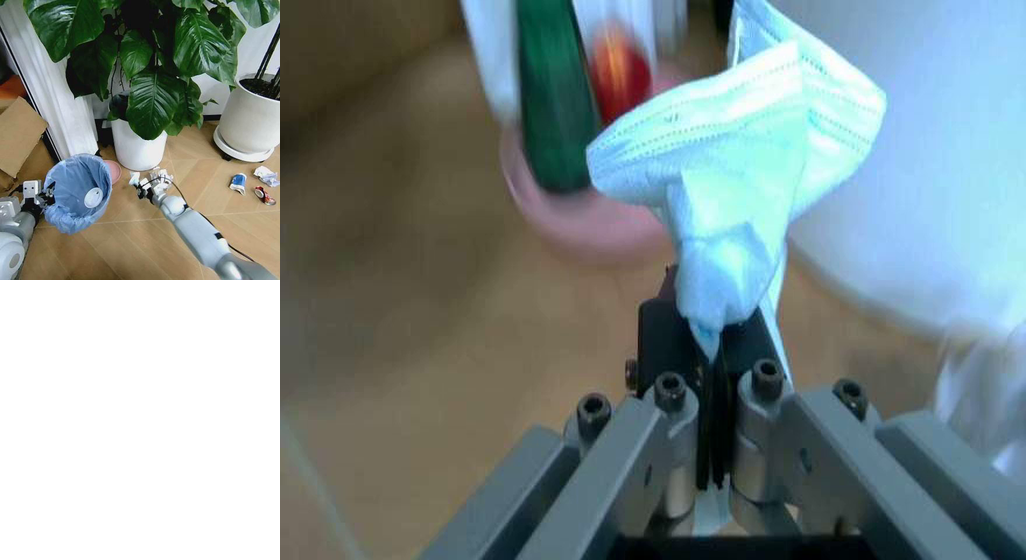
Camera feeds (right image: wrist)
range to the spot at pixel (592, 338) (meters) = 0.32
more distant: the spot at pixel (565, 233) or the spot at pixel (726, 462) = spot at pixel (565, 233)
estimated depth of the spot at pixel (403, 389) (meters) = 0.30
point-to-point distance the spot at pixel (592, 338)–the spot at pixel (381, 48) (meters) = 0.41
